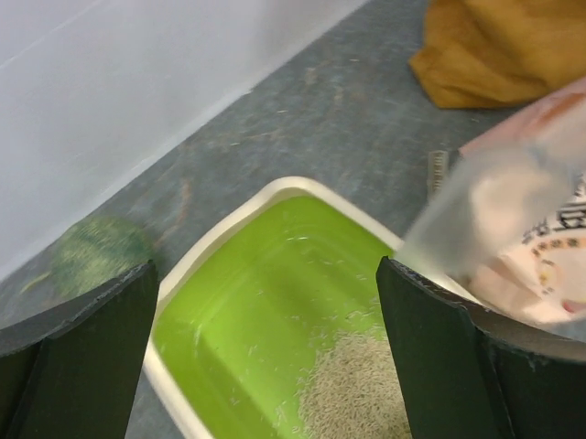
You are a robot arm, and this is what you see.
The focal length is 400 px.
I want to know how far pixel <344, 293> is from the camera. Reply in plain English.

I'd say 48.7 cm.

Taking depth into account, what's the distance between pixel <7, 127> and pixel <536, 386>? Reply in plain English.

~53.9 cm

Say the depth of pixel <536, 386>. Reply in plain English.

Roughly 6.3 cm.

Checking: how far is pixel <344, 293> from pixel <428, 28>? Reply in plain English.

Best guess: 40.5 cm.

